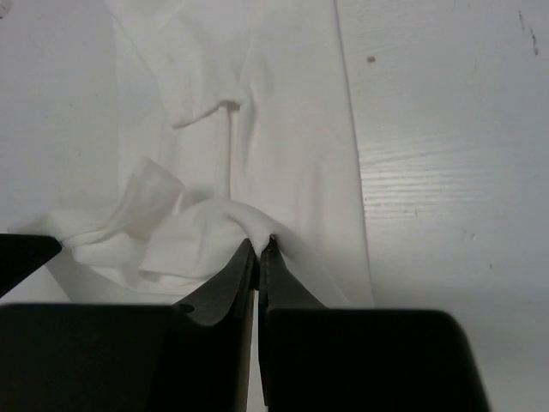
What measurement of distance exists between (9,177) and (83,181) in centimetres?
11.7

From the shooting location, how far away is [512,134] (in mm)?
234

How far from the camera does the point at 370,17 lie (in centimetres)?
27.3

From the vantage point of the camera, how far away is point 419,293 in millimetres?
245

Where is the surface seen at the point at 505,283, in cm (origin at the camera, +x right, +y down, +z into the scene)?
(15.8, 5.0, 22.8)

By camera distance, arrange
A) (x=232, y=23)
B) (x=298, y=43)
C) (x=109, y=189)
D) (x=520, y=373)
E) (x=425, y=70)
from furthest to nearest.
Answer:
(x=109, y=189), (x=232, y=23), (x=298, y=43), (x=425, y=70), (x=520, y=373)

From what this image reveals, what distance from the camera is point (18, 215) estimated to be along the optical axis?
385 mm

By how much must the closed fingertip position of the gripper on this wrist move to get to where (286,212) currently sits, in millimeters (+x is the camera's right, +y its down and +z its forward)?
(16, -15, 132)

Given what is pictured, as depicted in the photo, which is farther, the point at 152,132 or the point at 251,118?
the point at 152,132

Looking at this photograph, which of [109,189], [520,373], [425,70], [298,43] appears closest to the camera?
[520,373]

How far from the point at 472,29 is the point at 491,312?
0.676ft

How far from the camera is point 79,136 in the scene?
1.196ft

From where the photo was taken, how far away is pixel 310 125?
281 millimetres

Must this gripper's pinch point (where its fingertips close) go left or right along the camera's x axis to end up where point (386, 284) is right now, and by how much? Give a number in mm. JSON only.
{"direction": "right", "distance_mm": 90}

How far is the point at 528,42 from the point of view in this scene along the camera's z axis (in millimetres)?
235

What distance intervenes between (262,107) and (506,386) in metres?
0.277

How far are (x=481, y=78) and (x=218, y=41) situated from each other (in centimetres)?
22.7

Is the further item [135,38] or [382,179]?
[135,38]

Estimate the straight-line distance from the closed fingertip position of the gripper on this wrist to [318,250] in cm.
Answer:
12.9

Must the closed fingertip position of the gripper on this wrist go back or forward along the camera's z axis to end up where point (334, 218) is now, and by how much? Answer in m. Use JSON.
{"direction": "forward", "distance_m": 0.119}

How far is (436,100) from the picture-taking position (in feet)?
0.825

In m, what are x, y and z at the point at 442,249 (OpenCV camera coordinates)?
(0.121, 0.028, 0.242)

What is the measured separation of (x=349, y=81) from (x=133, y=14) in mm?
250

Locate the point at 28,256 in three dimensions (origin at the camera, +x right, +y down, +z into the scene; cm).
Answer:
(-16.2, 3.0, 21.9)

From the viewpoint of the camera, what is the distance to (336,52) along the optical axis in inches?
11.00

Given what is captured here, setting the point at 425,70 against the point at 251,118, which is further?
the point at 251,118

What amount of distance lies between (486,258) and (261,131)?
7.89 inches
